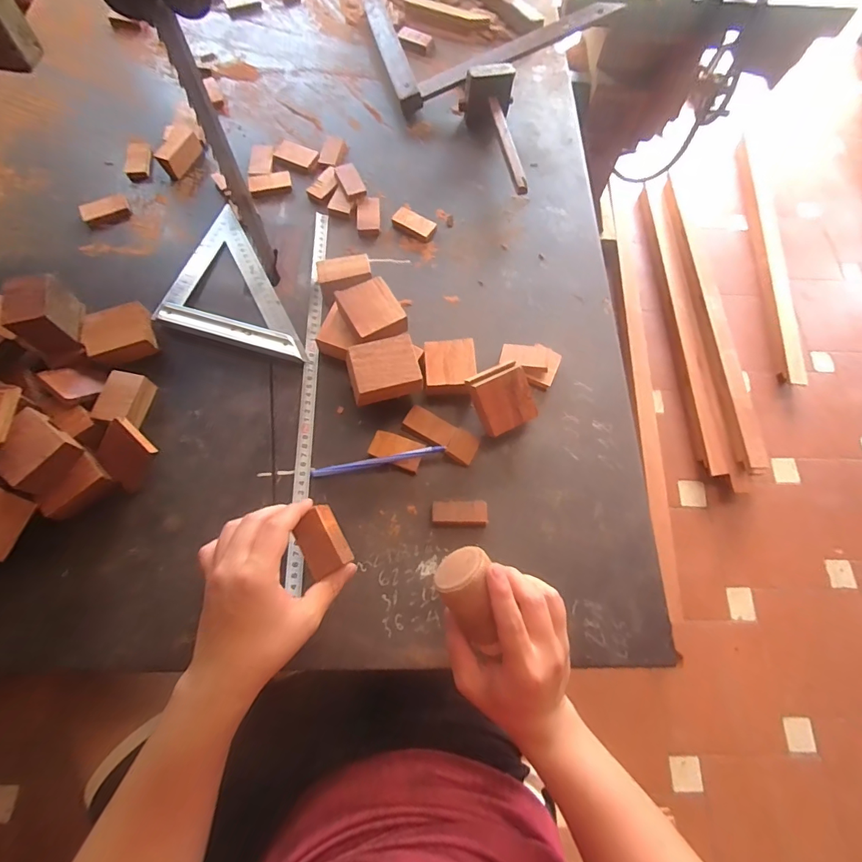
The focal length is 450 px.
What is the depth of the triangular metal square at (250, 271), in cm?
54.0
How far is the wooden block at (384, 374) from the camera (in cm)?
46.0
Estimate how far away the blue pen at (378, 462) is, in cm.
46.3
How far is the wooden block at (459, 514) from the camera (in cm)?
44.6
